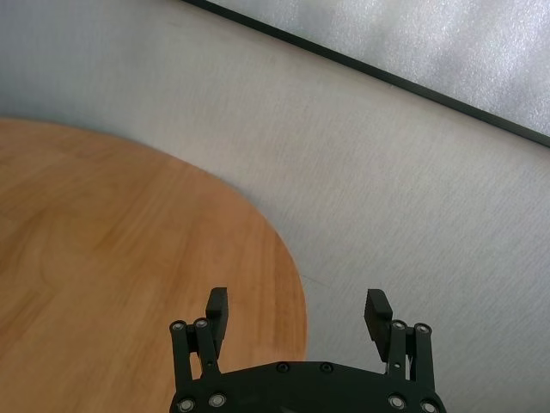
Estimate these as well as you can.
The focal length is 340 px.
**At what distance from the camera does the spot at pixel 199,41 appear?**
51.0 cm

**At what distance from the camera does the spot at pixel 172,115 appear?**
56.8 cm

**At what distance from the camera does the spot at pixel 444,238 appear?**
53.1 cm

**At what distance from the camera does the spot at pixel 192,24 appear?**
50.3 cm

**At what distance from the camera does the spot at pixel 444,113 appear?**
46.3 cm

